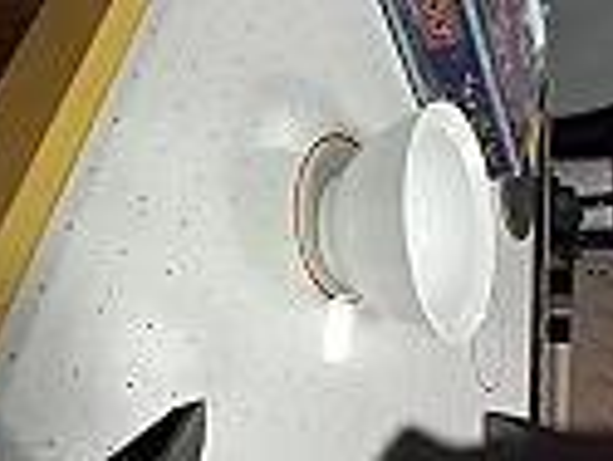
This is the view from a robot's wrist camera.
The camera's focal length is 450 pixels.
(1) Say the depth of the point at [399, 105]. Reply in plain English.
Solution: In camera coordinates, the point at [399, 105] has a depth of 15.9 inches.
(2) In this picture, how far from the camera is the point at [512, 321]? Reply in plain English.
Solution: The z-distance from the camera to the point at [512, 321] is 25.0 inches.
(3) Which sits closer to the camera, the point at [228, 232] or the point at [110, 434], in this frame? Reply in plain English.
Solution: Checking the point at [228, 232] against the point at [110, 434], the one with less depth is the point at [110, 434].
(4) Which one is more distant from the lens: the point at [115, 71] or the point at [291, 414]? Reply in plain English.
Solution: Checking the point at [115, 71] against the point at [291, 414], the farther from the camera turns out to be the point at [291, 414].
(5) Measure the straight-line distance from the point at [120, 340] to the point at [512, 321]. Reply in plain English.
Solution: The 3D distance between the point at [120, 340] and the point at [512, 321] comes to 22.8 inches.
(6) Tell me how far into the scene the point at [120, 340] sits, measured from the camera. Reply in plain English.
Solution: The distance from the camera to the point at [120, 340] comes out to 7.3 inches.
(7) Report the point-to-point distance between the point at [291, 414] and the point at [399, 105]. Reply in plain English.
Solution: A string stretched from the point at [291, 414] to the point at [399, 105] would measure 10.8 inches.
(8) How far does the point at [110, 434] sit from the point at [228, 232]? Reply in plain English.
Solution: The point at [228, 232] and the point at [110, 434] are 4.3 inches apart.
